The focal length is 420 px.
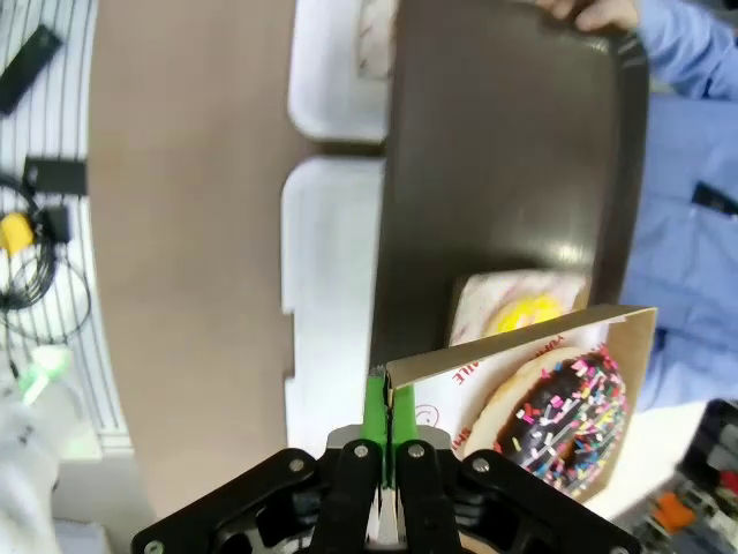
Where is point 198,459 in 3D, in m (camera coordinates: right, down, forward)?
(-0.258, 0.262, 0.560)

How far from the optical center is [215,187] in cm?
46.2

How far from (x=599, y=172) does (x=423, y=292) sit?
23.2cm

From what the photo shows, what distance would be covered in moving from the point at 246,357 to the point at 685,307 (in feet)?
2.248

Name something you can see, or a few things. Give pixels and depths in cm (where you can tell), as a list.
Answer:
- chocolate sprinkled donut [565,420]: 15.5 cm
- yellow donut [532,315]

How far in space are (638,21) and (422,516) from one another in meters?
0.478

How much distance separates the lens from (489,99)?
0.311m

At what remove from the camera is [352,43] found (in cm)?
44.8

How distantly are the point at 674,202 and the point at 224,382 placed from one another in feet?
2.443

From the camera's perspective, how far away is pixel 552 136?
34.4 cm

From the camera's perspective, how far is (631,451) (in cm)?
103.0

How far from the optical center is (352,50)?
1.482 feet

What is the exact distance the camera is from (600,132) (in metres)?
0.363

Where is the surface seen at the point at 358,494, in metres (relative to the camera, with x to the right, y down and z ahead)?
(-0.003, 0.046, 0.085)

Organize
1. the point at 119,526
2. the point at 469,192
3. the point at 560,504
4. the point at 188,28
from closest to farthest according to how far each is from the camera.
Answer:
the point at 560,504, the point at 469,192, the point at 188,28, the point at 119,526

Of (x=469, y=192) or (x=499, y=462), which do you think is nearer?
(x=499, y=462)

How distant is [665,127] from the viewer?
0.546 m

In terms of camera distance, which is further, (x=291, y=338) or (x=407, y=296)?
(x=291, y=338)
